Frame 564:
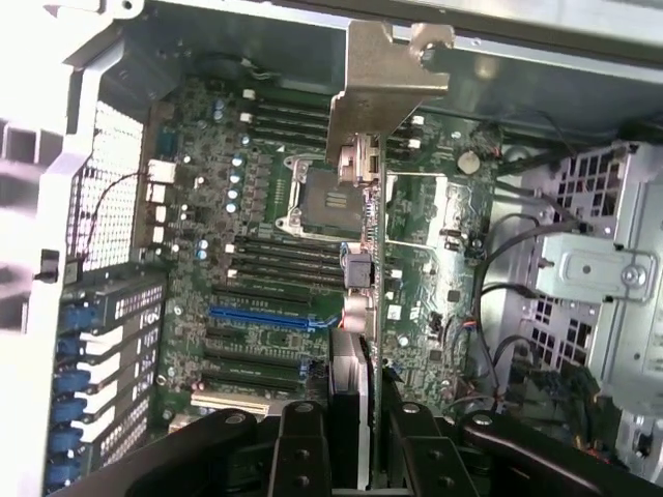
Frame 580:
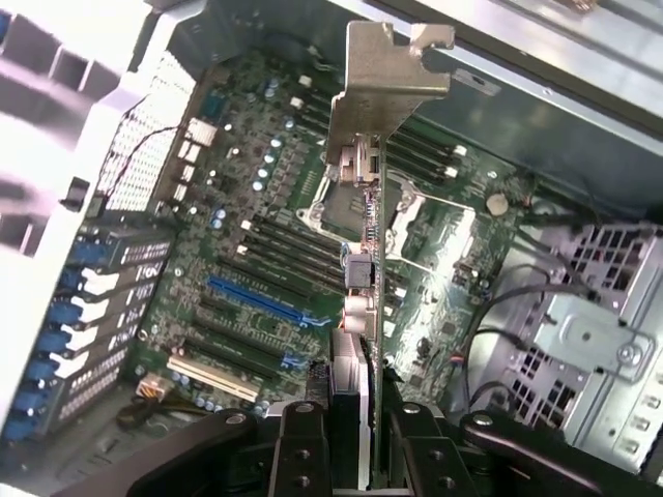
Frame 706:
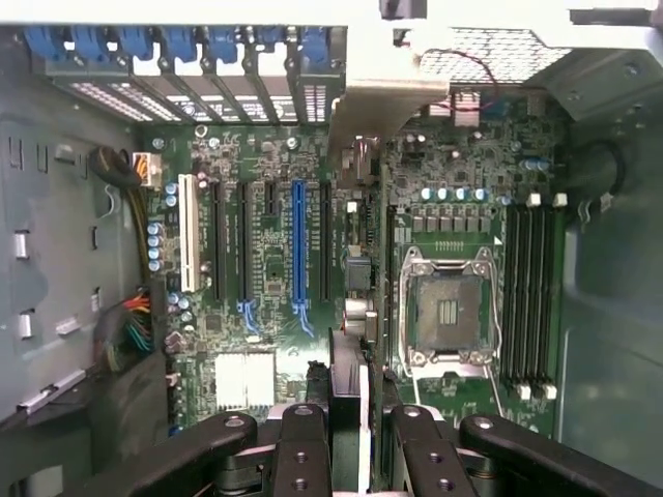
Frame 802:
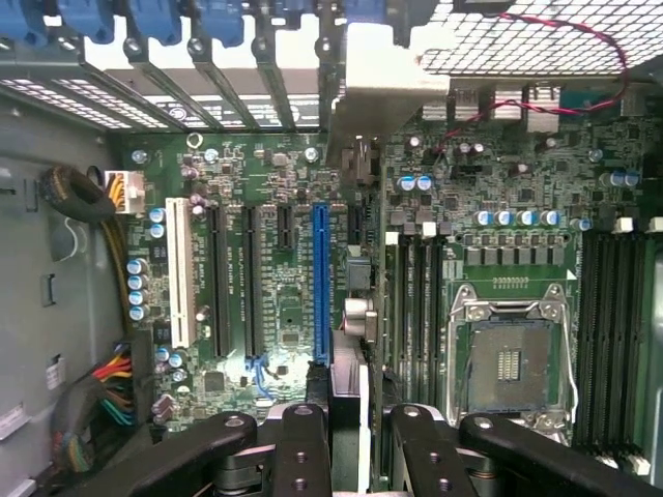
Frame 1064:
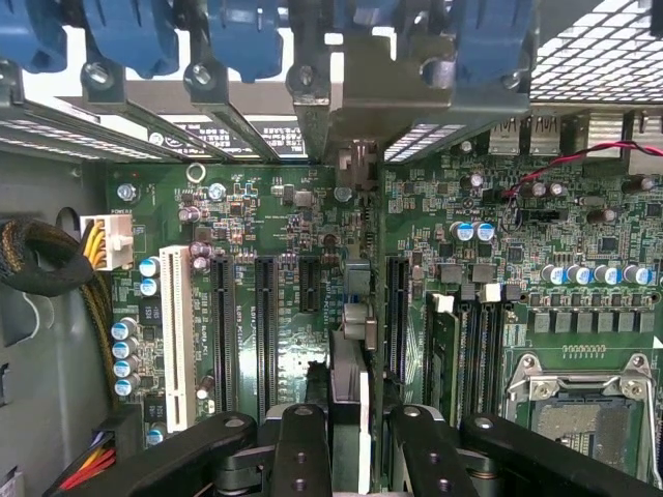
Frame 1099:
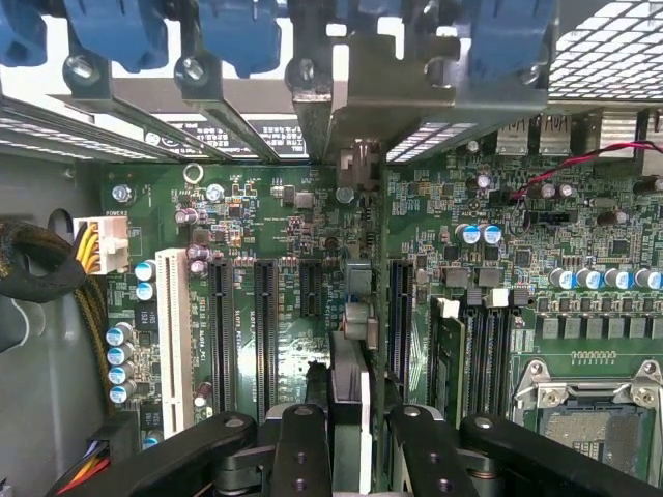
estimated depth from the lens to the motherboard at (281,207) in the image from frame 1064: 19.0 cm
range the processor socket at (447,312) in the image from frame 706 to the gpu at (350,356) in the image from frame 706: 19.9 cm
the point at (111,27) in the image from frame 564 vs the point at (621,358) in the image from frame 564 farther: The point at (621,358) in the image from frame 564
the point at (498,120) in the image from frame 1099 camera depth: 8.5 cm
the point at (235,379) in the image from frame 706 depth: 31.5 cm
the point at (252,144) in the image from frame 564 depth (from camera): 36.4 cm
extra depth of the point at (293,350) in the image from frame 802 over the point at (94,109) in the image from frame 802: 6.8 cm
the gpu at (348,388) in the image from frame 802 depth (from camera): 12.1 cm
